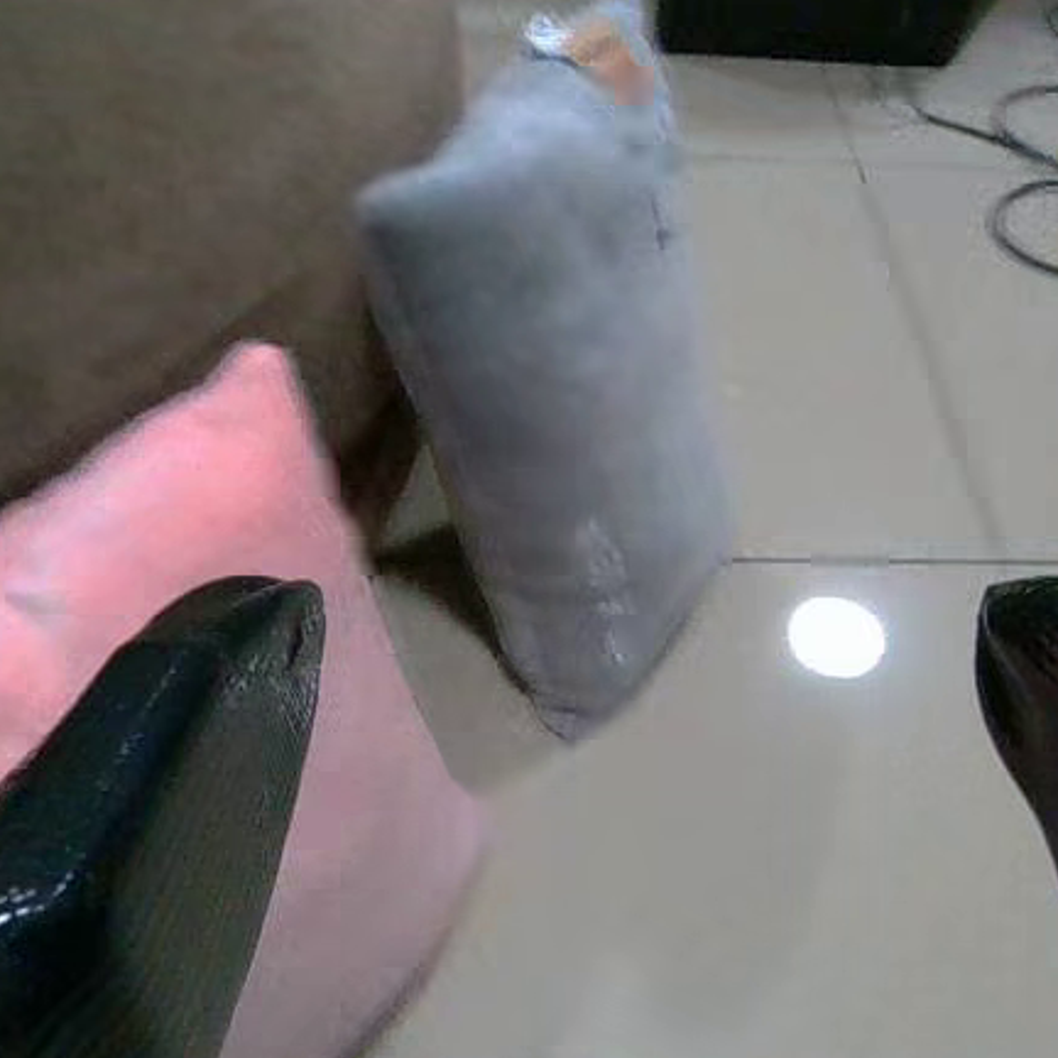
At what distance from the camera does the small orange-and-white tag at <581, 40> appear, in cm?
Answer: Close to 52.2 cm.
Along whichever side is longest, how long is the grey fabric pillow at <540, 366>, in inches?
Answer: Roughly 15.8 in at its longest.
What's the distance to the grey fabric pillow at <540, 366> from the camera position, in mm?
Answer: That's 498 mm.
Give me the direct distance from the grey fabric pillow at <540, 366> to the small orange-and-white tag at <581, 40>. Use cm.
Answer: Roughly 17.8 cm.
